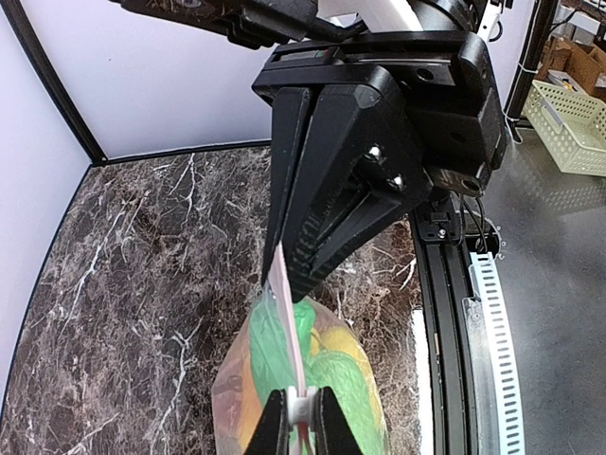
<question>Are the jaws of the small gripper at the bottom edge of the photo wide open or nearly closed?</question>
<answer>Nearly closed.</answer>
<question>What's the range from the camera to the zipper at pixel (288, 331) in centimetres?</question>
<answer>10.6 cm</answer>
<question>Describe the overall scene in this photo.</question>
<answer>A black robotic gripper is working above a dark, marble-patterned surface with pale veins. Below it is a clear plastic bag with green and yellow contents and a pinkish strip along its top. A pale yellow perforated basket sits on a grey floor in the background at the upper right.</answer>
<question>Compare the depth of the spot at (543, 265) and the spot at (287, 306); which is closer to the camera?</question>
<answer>The spot at (287, 306)</answer>
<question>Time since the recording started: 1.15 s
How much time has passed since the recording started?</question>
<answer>1.15 seconds have passed since the recording started.</answer>
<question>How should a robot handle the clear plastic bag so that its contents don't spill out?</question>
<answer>Gently, keeping its opening upright.</answer>
